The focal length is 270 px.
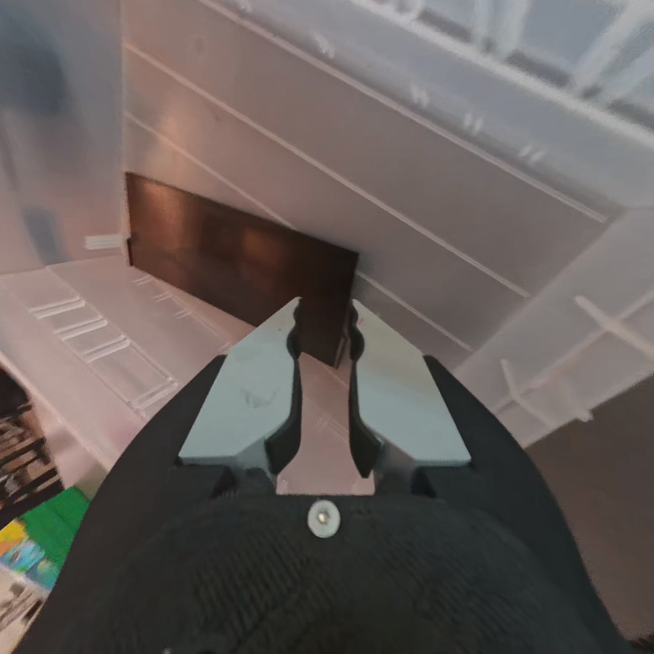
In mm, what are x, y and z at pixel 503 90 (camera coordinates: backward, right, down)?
(-100, 65, -86)

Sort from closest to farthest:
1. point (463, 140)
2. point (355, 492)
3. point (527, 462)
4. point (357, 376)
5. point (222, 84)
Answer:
point (527, 462) < point (357, 376) < point (463, 140) < point (222, 84) < point (355, 492)

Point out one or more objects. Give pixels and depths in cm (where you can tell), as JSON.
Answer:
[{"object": "black box", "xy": [230, 254], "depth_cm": 17.9}, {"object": "green package", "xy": [53, 524], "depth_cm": 61.2}, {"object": "clear plastic bin", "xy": [389, 159]}]

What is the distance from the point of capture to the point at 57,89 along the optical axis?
0.645 ft

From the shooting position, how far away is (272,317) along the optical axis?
0.375 feet

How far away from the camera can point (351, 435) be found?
7.9 centimetres

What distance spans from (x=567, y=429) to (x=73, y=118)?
0.325 metres

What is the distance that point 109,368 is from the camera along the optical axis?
0.559 ft

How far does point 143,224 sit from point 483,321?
236 mm

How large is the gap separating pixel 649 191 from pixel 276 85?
0.157 meters

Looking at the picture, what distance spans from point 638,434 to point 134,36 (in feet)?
1.065

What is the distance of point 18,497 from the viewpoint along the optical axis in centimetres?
274.2

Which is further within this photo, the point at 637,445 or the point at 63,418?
the point at 63,418

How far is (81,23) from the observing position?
0.548ft

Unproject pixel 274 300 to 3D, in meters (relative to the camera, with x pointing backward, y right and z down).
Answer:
(-0.178, -0.034, -0.017)

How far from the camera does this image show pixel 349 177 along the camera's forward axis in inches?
5.26

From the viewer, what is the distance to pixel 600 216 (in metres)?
0.101

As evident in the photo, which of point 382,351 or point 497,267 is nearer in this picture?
point 382,351
